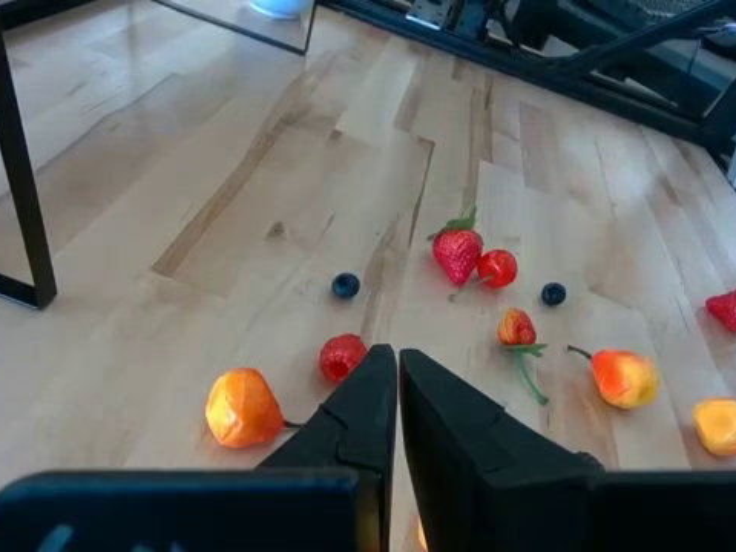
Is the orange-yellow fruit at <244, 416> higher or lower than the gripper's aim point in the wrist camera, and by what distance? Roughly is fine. The up/down move of the end effector in its own frame that lines it up with the orange-yellow fruit at <244, 416> is 6 cm down.
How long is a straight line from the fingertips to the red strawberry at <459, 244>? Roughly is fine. The distance from the fingertips to the red strawberry at <459, 244> is 23 cm.
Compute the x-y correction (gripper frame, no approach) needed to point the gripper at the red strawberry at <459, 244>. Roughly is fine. In the gripper frame, pointing the fingers straight at the red strawberry at <459, 244> calls for a shift of 6 cm right and 3 cm down.
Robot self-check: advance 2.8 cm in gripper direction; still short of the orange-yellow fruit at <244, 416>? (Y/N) Y
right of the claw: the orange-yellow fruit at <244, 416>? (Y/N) N
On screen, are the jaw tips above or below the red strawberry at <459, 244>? In the frame, the jaw tips are below the red strawberry at <459, 244>.
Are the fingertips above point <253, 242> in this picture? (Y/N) N.
